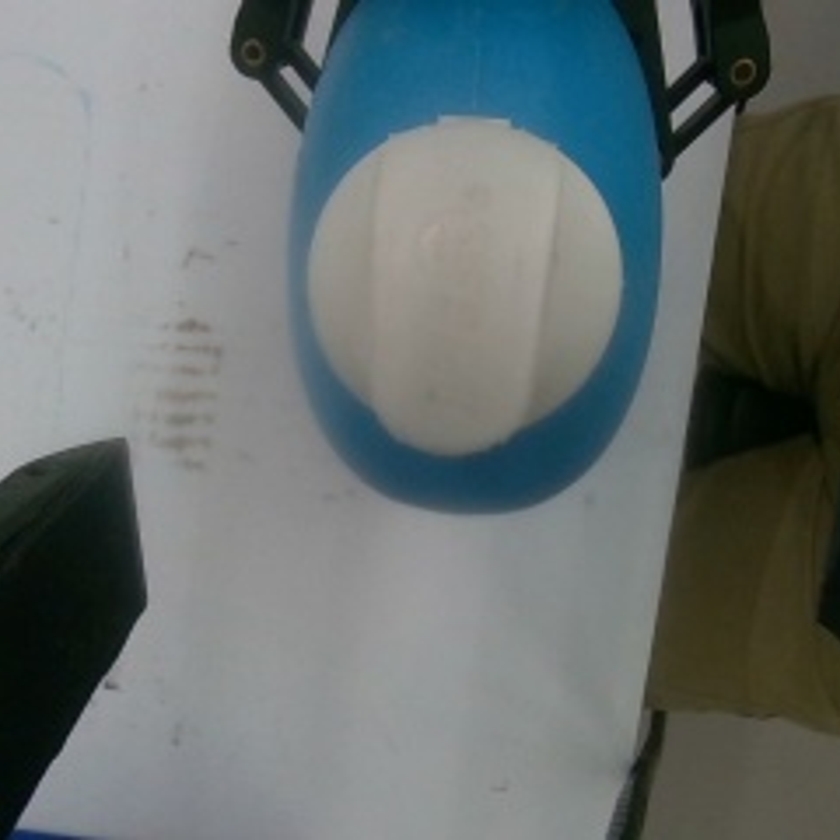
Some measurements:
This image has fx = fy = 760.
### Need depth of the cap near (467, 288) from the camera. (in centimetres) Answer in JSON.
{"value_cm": 7.4}

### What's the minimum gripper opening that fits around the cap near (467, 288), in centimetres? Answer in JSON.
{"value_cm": 3.2}

